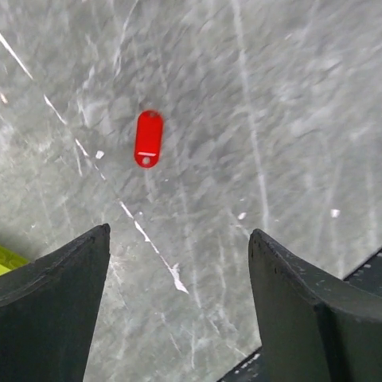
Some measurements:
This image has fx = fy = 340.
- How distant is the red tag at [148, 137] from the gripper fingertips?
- The fingertips are 0.160 m from the red tag at [148, 137].
